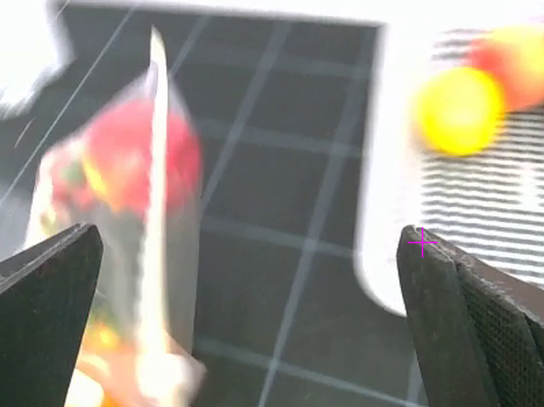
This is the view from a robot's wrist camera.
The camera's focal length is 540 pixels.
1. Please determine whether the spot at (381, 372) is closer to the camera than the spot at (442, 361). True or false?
False.
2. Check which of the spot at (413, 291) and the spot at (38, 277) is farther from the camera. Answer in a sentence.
Of the spot at (413, 291) and the spot at (38, 277), the one sitting further away is the spot at (413, 291).
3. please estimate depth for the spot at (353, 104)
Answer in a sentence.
The estimated depth of the spot at (353, 104) from the camera is 55.3 cm.
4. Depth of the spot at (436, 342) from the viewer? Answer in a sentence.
Judging by eye, the spot at (436, 342) is 12.2 cm from the camera.
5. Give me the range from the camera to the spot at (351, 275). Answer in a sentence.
From the viewpoint of this photo, the spot at (351, 275) is 44.9 cm away.
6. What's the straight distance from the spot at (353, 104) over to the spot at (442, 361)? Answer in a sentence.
The distance separating the spot at (353, 104) and the spot at (442, 361) is roughly 45.8 cm.
